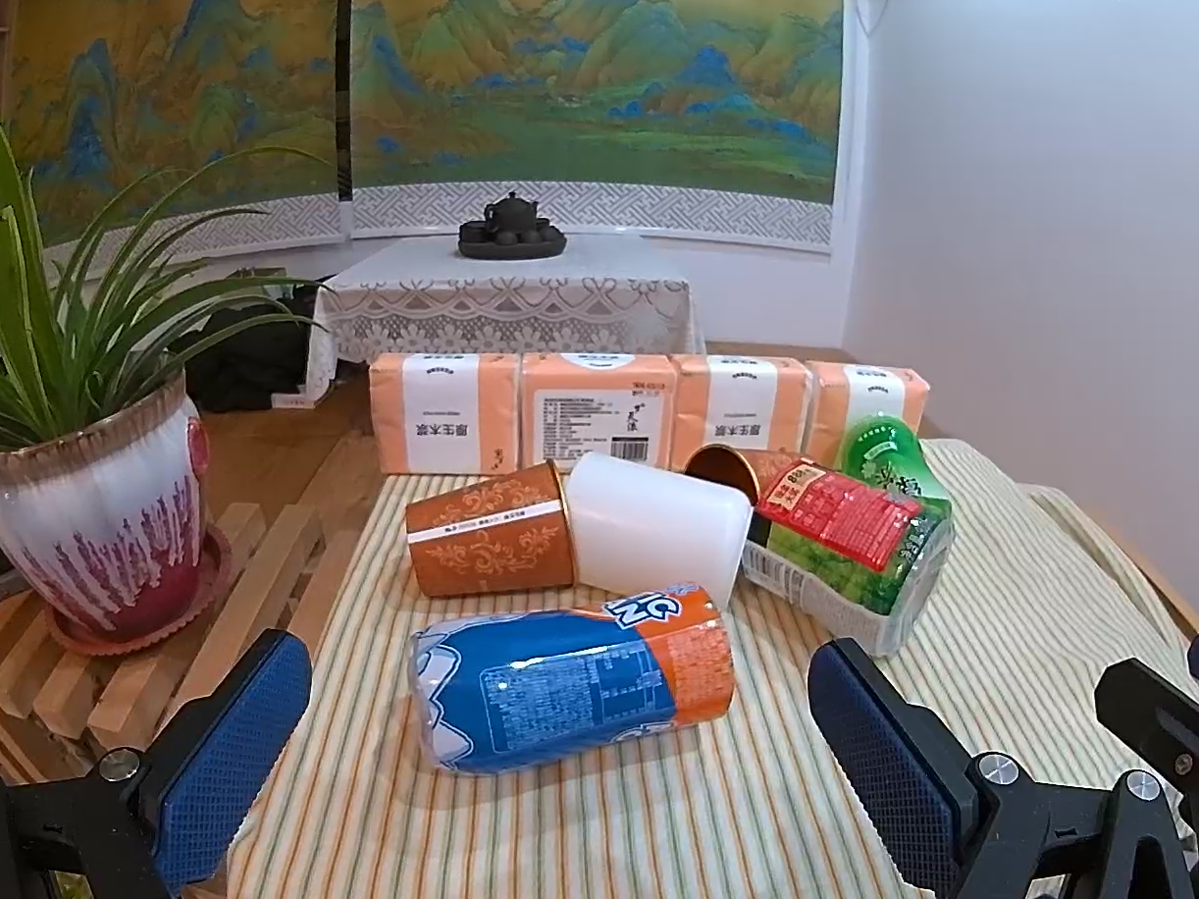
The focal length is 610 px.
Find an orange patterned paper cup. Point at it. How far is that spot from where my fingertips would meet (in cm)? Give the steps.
Where the fingertips would meet: pixel (560, 612), depth ≈ 13.1 cm
Orange patterned paper cup: pixel (485, 540), depth ≈ 31.2 cm
Ahead = object depth − fingertip depth = 31.2 − 13.1 = 18.1 cm
Right of the fingertips ≈ -3.9 cm
Down from the fingertips ≈ 1.0 cm
Total distance = √(ahead² + right² + down²) = √(18.1² + (-3.9)² + 1.0²) = 18.5 cm
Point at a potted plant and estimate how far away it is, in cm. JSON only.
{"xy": [97, 515], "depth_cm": 24.3}
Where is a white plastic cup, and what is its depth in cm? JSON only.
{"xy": [656, 525], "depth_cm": 30.5}
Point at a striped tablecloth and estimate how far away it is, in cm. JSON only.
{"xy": [578, 849], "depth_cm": 20.4}
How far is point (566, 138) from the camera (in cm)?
160.4
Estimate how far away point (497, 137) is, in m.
1.593
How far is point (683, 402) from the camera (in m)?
0.453
